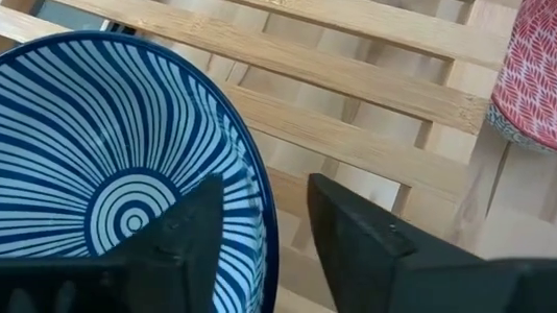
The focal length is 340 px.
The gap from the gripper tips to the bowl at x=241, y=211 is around 1.3 cm.
